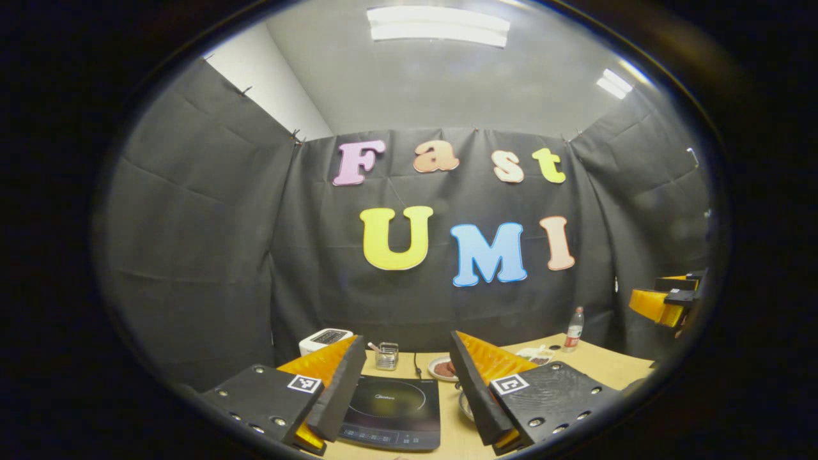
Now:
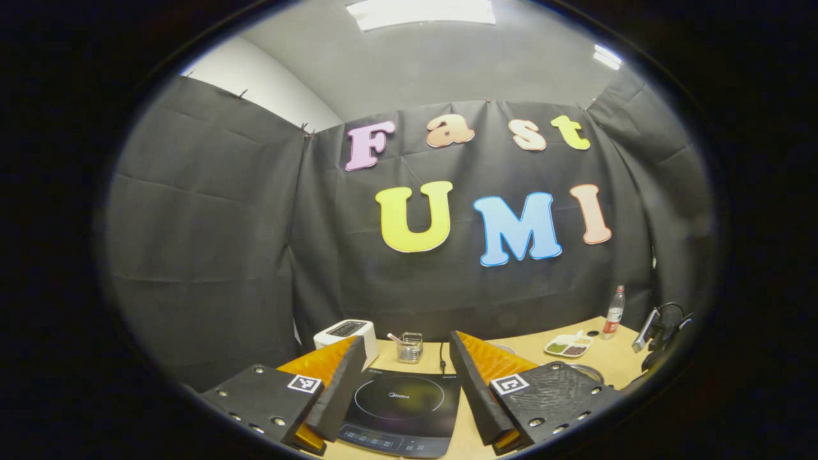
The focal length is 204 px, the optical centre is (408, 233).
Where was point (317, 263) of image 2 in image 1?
[297, 272]
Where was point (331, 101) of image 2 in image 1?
[325, 111]
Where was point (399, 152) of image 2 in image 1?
[386, 173]
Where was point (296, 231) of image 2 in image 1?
[278, 239]
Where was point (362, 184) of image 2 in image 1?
[347, 200]
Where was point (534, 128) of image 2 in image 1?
[515, 160]
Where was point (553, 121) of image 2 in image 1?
[534, 154]
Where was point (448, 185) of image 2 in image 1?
[429, 210]
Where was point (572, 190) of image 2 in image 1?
[542, 221]
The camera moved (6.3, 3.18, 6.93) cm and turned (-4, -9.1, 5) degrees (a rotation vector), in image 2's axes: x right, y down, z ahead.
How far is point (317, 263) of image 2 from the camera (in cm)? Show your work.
Match in image 1: (297, 272)
Lens distortion: too large to triangulate
Depth by eye ≈ 94.7 cm
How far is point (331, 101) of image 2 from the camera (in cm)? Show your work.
Match in image 1: (325, 111)
Lens distortion: too large to triangulate
Depth by eye ≈ 199.4 cm
